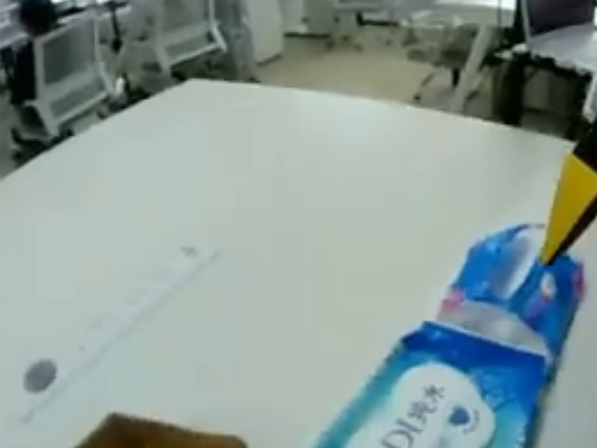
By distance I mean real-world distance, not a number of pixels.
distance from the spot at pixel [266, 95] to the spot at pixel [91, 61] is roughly 199.7 cm
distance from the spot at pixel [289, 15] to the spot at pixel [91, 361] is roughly 477.2 cm
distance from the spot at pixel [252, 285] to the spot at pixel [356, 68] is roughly 357.3 cm
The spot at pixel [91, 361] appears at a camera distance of 41.0 cm.
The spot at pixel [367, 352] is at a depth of 37.7 cm.
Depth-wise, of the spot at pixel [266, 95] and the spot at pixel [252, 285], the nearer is the spot at pixel [252, 285].
